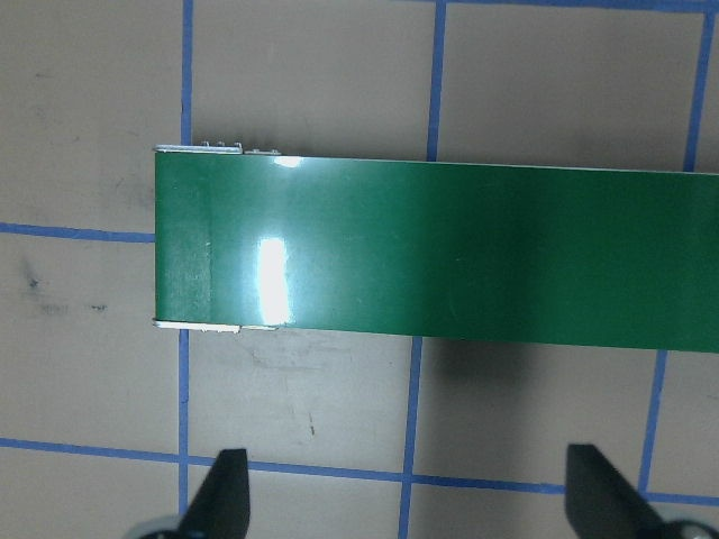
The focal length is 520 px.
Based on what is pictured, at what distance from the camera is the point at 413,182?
433 millimetres

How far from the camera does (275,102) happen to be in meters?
0.506

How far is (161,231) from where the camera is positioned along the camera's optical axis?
450 millimetres

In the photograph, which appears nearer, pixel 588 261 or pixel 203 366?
pixel 588 261

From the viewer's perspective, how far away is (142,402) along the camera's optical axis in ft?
1.811

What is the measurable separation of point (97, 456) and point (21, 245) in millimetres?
239

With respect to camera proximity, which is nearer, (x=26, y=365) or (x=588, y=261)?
(x=588, y=261)

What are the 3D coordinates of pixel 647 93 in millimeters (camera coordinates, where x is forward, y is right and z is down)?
(484, 263, -162)

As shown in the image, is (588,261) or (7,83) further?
(7,83)

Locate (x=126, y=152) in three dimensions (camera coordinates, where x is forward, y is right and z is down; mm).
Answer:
(520, -240, -114)

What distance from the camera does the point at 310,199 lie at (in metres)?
0.440

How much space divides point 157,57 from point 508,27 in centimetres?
33.7

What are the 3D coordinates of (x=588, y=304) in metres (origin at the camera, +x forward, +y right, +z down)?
(0.436, 0.186, 0.032)

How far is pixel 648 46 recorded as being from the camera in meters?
0.479

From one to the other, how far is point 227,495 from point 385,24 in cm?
46.7

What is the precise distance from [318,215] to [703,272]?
324mm

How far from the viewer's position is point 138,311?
0.540m

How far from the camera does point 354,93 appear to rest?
50.0cm

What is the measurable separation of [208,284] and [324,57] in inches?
9.48

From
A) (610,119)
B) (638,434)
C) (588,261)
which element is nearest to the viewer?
(588,261)

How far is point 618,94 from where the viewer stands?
486 millimetres

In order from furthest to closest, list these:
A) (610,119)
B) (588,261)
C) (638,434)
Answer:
1. (638,434)
2. (610,119)
3. (588,261)

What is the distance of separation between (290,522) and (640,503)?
520 mm
